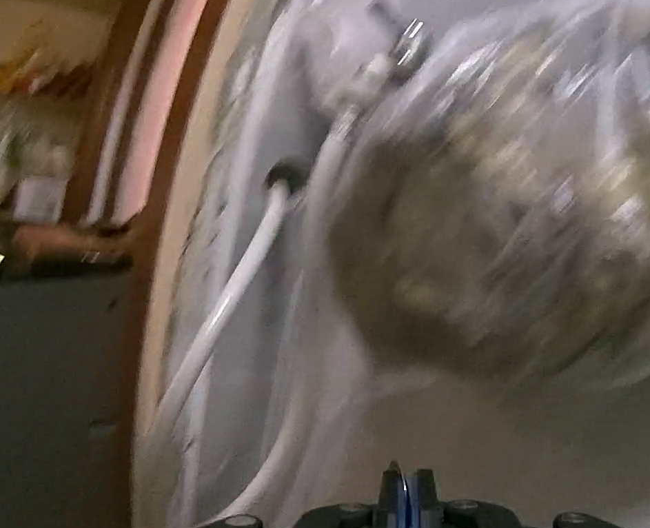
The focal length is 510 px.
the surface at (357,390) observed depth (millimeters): 480
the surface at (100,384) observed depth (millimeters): 816
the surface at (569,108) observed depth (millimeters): 207
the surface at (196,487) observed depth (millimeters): 540
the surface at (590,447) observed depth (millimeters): 294
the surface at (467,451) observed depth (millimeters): 371
